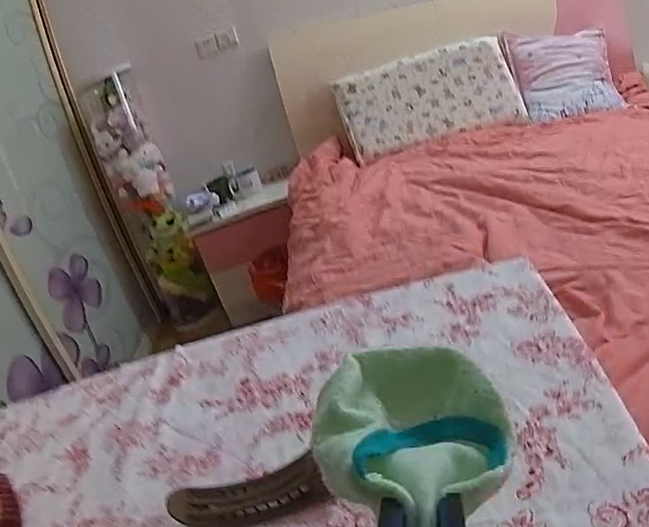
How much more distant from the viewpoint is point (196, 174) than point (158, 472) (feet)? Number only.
6.7
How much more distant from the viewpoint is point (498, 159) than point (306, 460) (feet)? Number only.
4.5
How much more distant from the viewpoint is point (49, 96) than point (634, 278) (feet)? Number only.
4.0
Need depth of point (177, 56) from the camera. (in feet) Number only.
7.1
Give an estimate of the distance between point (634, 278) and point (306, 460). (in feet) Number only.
2.5
